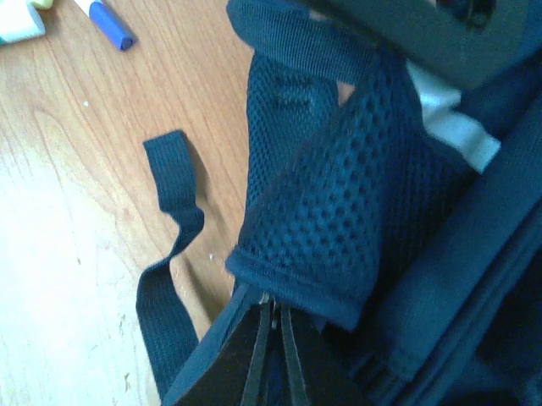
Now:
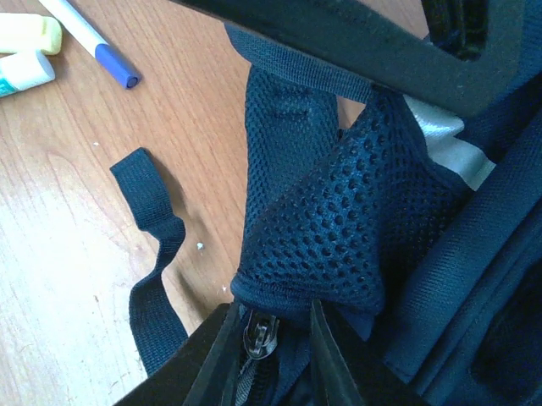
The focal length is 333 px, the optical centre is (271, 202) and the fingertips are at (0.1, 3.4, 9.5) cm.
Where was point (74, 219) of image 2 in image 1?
[60, 179]
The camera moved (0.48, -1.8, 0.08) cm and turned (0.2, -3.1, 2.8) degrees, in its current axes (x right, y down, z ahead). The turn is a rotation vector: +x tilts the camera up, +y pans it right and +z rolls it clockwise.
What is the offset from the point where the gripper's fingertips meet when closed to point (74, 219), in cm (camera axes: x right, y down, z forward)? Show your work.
In image 1: (60, 179)
Lens distortion: small
Corrected for the turn = (60, 179) rotated by (-0.2, 3.1, -2.8) degrees = (84, 190)
Shift in y = 190 - 219 = -29 px
Pixels from centre = 190 - 202 = -12 px
Depth = (focal length * move down - pixels from centre * move ahead) / shift = (333 * (-1.8) - (-12) * 0.08) / (-29) = (-599.4 - (-0.96)) / (-29) = -598.44 / (-29) = 20.6 cm
Right of the camera = (x - centre x) * depth / focal length = (74 - 271) * 20.6 / 333 = -12.2 cm
Down from the camera = (y - centre y) * depth / focal length = (219 - 202) * 20.6 / 333 = 1.1 cm
From the fingertips = (right, down, depth) - fingertips = (-12.2, 1.1, 20.6) - (0.1, 3.4, 9.5) = (-12.3, -2.3, 11.1) cm
Between the fingers? no
